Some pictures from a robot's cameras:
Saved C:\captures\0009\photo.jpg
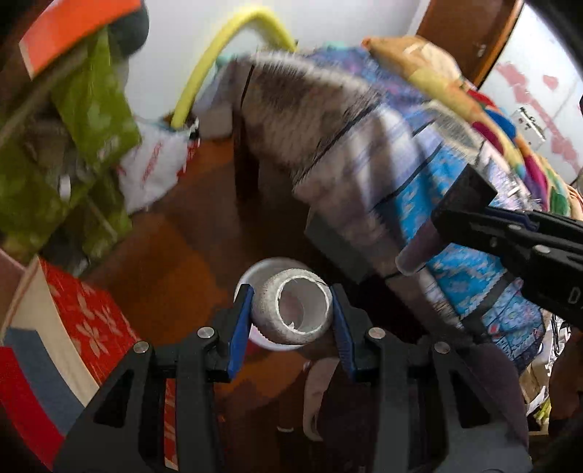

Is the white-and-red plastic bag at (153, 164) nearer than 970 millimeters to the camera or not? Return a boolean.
true
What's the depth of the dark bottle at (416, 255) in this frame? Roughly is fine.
Around 131 millimeters.
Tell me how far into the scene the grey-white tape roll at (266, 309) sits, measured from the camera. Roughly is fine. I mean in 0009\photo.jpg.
Its depth is about 92 millimeters.
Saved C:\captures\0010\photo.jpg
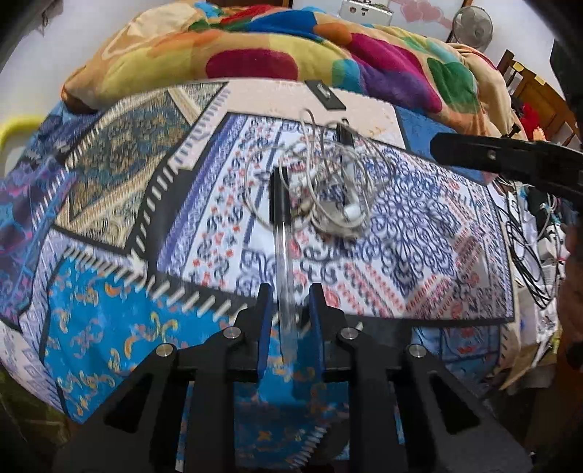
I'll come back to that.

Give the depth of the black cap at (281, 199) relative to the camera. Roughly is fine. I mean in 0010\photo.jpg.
About 147 millimeters from the camera.
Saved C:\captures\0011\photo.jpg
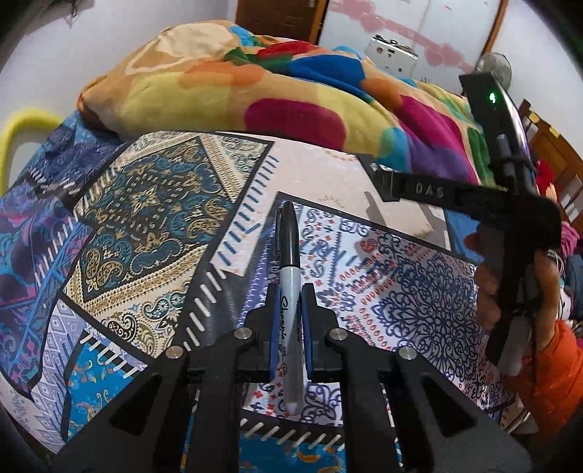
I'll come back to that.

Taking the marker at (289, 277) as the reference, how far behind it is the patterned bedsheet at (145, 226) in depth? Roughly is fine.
It's 35 millimeters farther away.
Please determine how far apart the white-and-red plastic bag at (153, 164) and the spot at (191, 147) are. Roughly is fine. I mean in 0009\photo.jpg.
About 196 millimeters.
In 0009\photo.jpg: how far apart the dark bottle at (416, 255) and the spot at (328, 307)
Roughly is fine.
About 74 millimeters apart.
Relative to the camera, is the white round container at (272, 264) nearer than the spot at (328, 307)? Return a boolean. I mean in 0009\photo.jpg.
false
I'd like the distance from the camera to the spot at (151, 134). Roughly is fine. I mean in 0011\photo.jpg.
It's roughly 232 millimeters from the lens.
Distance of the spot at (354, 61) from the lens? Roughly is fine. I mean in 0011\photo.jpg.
Looks like 302 millimeters.
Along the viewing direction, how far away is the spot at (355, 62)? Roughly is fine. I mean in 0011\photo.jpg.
Approximately 302 millimeters.
